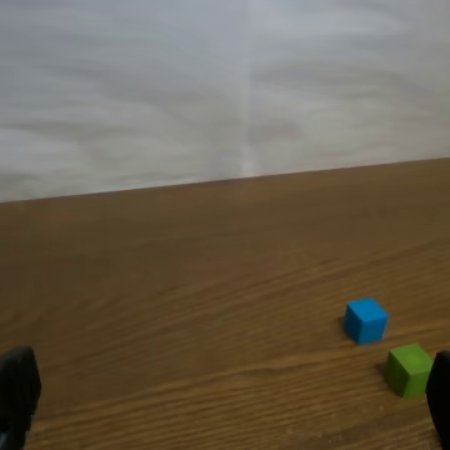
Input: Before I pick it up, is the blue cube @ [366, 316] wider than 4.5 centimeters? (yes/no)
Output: no
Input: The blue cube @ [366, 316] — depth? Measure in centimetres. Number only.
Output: 35.0
